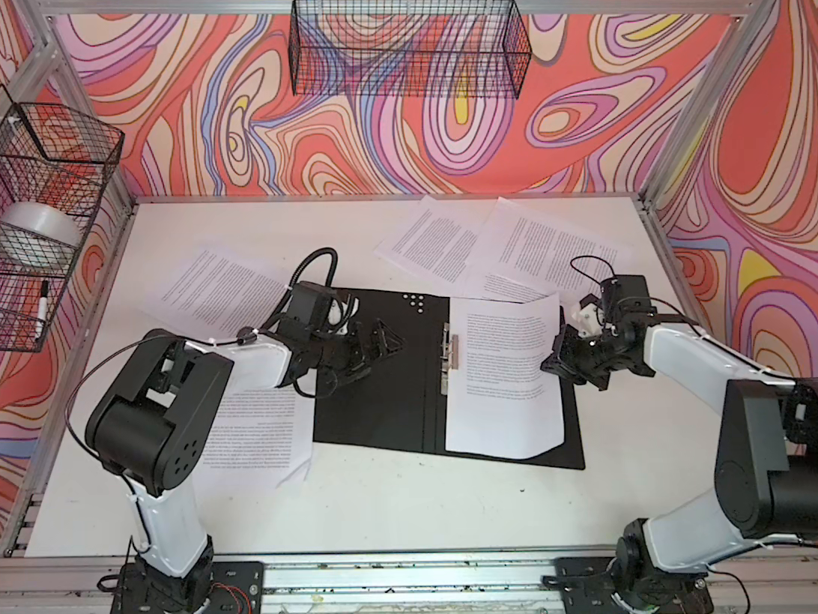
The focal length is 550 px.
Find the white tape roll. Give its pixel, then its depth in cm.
(30, 237), 70.9 cm
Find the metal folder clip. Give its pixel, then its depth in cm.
(450, 352), 97.8 cm
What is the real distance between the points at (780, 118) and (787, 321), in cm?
32.6
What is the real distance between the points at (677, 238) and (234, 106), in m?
0.988
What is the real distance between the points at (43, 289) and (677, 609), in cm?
96.3
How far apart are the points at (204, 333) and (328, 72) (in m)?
0.544
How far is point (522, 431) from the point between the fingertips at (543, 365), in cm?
11.8
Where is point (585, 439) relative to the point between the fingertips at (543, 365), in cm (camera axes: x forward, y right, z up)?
-4.8, 5.2, -11.0
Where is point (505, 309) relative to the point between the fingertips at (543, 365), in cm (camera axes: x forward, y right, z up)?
10.4, -3.9, 8.3
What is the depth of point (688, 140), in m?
1.142
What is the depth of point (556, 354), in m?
0.832
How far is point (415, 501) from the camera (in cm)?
83.5
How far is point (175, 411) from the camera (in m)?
0.498
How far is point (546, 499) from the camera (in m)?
0.837
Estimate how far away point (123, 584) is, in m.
0.745
